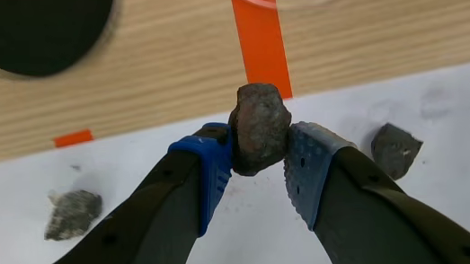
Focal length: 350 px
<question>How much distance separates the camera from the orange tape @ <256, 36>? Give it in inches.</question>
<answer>It's roughly 6.6 in from the lens.</answer>
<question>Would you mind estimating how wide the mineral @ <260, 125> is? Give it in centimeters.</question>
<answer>Best guess: 2.2 cm.</answer>
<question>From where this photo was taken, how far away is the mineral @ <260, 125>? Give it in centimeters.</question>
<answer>The camera is 13.6 cm from the mineral @ <260, 125>.</answer>
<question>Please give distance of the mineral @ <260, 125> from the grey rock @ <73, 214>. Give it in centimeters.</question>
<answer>roughly 10.0 cm</answer>
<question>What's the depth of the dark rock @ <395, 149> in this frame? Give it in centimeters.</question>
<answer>Roughly 16.2 cm from the viewpoint.</answer>
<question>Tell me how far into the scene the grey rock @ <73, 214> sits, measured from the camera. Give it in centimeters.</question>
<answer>It's 16.7 cm away.</answer>
